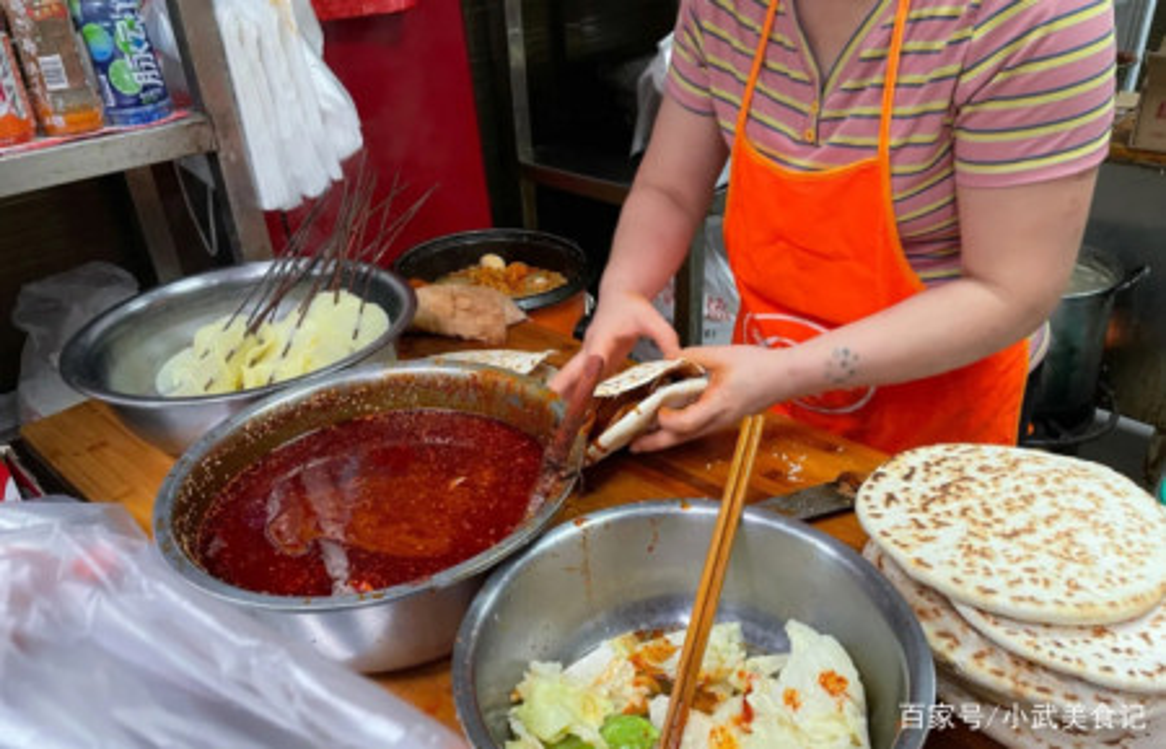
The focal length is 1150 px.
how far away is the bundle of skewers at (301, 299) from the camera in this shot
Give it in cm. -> 120.7 cm, roughly.
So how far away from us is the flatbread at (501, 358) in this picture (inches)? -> The camera is 44.6 in from the flatbread at (501, 358).
